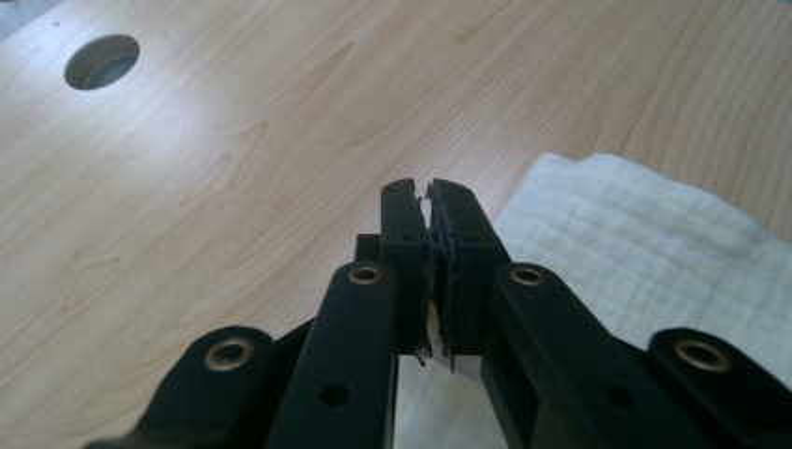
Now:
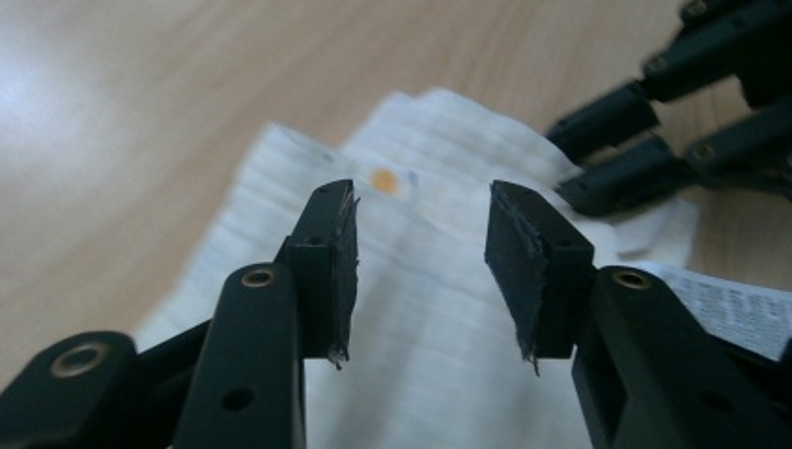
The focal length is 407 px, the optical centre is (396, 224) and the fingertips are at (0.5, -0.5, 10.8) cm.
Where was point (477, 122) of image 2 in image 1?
[653, 191]
